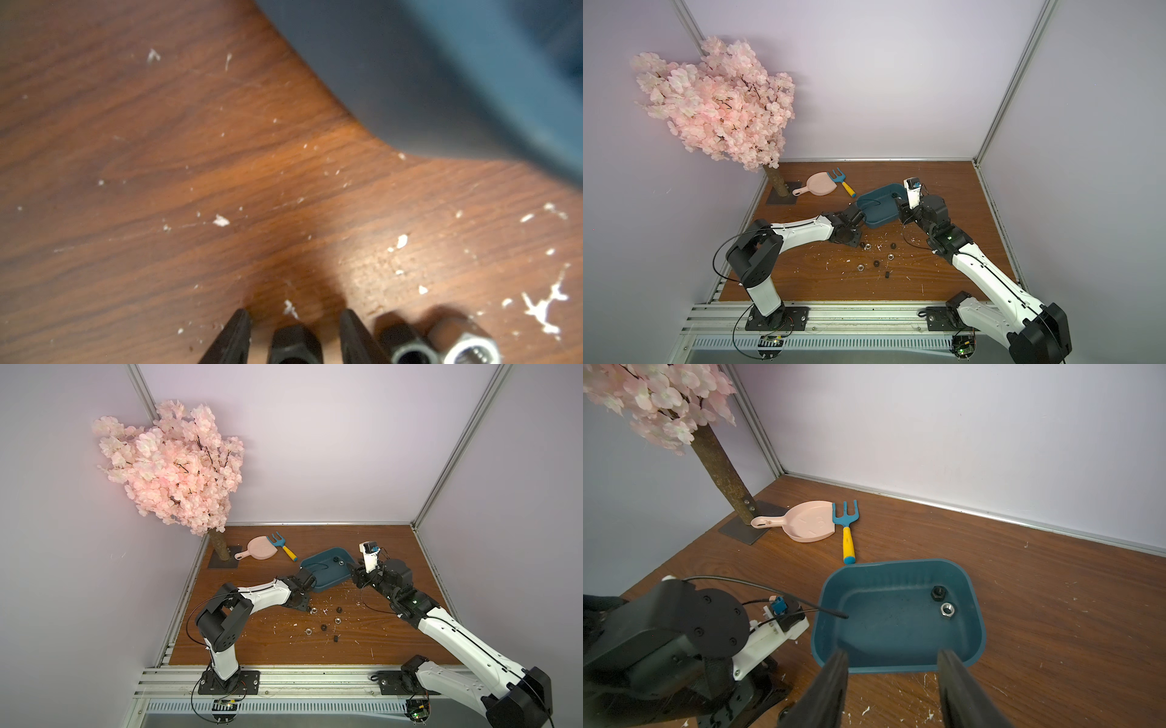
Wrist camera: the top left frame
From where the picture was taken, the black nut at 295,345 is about 3 in away.
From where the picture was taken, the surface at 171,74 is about 3 in away.
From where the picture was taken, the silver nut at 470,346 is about 3 in away.
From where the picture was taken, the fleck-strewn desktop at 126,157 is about 3 in away.
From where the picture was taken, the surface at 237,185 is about 3 in away.
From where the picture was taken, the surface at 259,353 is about 4 in away.
